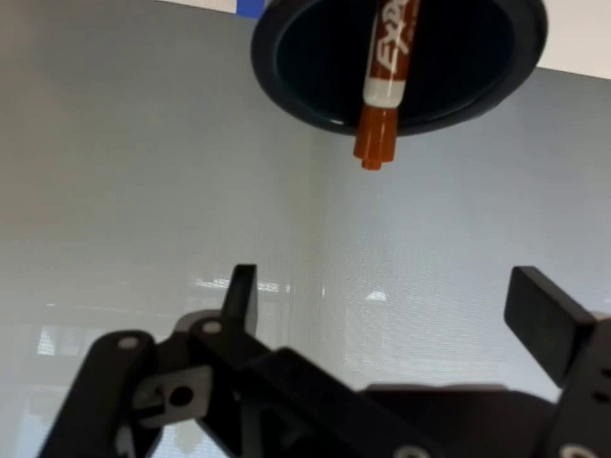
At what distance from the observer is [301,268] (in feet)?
3.017

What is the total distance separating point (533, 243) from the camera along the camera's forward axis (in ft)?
3.376

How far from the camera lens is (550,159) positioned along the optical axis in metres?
1.071

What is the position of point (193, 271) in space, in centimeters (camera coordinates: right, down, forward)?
(-21.2, 8.1, 87.4)

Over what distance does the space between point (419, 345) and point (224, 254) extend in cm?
43.1

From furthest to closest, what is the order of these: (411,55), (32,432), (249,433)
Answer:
1. (32,432)
2. (411,55)
3. (249,433)

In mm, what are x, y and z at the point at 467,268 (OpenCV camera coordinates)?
(340, 84, 992)

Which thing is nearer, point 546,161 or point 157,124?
point 157,124

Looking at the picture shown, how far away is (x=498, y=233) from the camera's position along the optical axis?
1.017m

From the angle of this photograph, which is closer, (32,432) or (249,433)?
(249,433)

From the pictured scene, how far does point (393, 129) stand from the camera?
203 mm

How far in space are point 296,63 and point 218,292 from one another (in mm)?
734

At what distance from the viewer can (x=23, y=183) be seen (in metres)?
0.839

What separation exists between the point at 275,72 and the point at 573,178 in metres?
1.087

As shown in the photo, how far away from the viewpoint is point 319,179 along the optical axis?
3.152ft

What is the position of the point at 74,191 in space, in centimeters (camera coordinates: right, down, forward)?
(-42.9, -6.9, 85.4)

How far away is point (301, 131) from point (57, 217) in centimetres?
49.7

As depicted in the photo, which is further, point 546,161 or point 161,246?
point 546,161

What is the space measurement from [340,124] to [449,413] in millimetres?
146

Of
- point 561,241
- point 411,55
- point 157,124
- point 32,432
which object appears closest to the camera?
point 411,55

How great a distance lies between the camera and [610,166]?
1.096 meters

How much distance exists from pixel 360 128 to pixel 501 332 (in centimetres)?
90.4

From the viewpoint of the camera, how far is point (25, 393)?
78.1 cm
